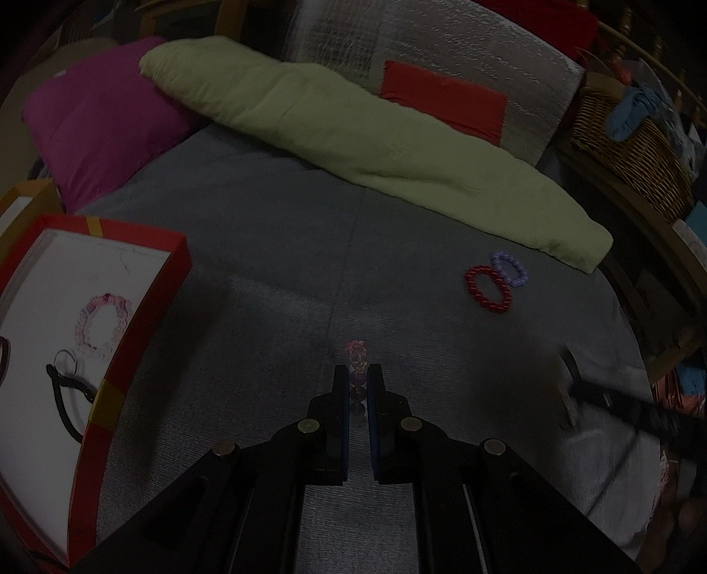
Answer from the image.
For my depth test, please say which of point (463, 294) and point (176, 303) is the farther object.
point (463, 294)
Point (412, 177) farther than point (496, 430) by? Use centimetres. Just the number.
16.8
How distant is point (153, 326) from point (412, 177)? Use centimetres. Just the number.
33.5
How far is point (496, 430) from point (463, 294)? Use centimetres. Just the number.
13.0
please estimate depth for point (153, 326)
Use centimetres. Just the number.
14.0
